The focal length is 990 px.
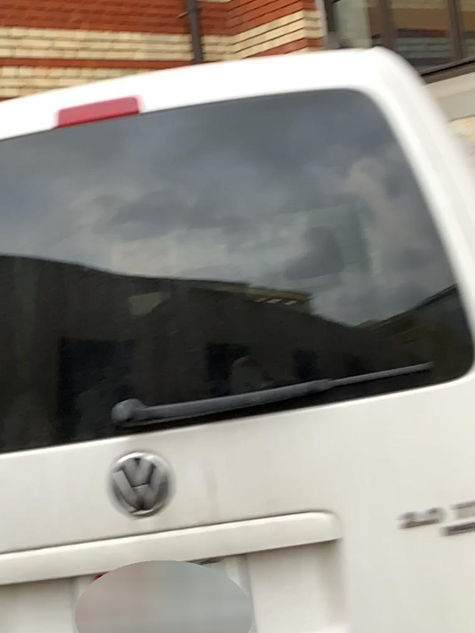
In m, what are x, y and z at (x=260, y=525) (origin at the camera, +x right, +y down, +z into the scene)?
(0.04, 0.35, 1.73)

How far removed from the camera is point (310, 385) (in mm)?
1741

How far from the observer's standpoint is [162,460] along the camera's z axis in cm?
174

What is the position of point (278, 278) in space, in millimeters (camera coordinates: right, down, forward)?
(74, -68, 1778)

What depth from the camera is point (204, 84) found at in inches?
73.7

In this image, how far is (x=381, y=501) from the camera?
5.72 ft

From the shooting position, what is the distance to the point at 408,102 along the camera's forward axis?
1.86 m

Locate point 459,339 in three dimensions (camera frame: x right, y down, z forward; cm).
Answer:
(39, 4, 177)

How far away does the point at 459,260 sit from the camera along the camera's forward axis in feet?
5.87

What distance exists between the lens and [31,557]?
176cm

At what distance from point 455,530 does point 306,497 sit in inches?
10.3

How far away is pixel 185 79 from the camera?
1883 mm

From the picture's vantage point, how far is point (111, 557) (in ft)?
5.78
